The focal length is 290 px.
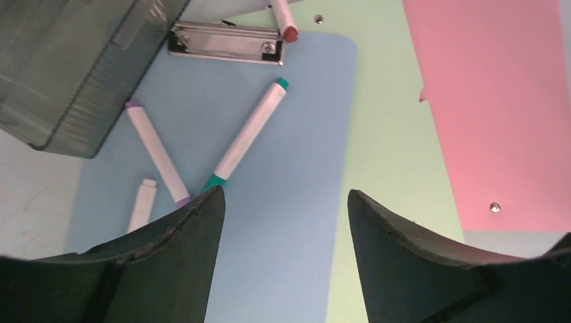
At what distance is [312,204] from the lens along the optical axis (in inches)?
9.17

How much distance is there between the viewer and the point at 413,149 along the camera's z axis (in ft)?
0.779

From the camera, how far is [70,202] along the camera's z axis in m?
0.238

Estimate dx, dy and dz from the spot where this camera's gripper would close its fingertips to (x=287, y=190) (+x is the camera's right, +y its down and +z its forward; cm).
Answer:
(0.2, 0.5, 8.5)

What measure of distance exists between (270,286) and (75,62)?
255 mm

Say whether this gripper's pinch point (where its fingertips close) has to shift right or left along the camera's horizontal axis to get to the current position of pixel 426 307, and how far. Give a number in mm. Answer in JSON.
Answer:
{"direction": "right", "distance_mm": 34}

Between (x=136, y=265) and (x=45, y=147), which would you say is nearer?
(x=136, y=265)

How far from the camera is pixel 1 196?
0.783 feet

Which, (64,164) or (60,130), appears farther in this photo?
(64,164)

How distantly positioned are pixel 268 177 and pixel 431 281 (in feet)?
0.588

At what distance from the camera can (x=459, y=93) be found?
0.246m

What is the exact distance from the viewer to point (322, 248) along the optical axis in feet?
0.756

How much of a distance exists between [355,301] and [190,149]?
0.592 ft

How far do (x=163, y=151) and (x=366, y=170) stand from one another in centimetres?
16.7

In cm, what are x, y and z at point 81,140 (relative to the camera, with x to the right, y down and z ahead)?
(-15.2, -1.6, 21.3)

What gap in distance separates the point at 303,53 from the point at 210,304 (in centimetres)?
21.7

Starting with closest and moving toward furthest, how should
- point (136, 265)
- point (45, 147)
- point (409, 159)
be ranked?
point (136, 265)
point (45, 147)
point (409, 159)

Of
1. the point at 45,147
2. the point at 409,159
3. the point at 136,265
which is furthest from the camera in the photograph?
the point at 409,159

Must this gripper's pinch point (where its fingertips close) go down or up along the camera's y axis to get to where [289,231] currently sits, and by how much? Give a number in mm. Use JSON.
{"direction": "down", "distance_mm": 37}

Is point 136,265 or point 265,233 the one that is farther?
point 265,233

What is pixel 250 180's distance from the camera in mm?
235

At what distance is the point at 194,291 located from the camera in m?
0.106

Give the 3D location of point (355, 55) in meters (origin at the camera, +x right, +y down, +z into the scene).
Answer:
(0.057, -0.089, 0.240)

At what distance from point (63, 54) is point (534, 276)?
12.92 inches

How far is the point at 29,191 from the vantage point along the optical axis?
0.239 metres

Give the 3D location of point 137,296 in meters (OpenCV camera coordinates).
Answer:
(-0.035, 0.031, 0.066)

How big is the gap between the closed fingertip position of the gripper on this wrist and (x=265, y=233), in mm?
92
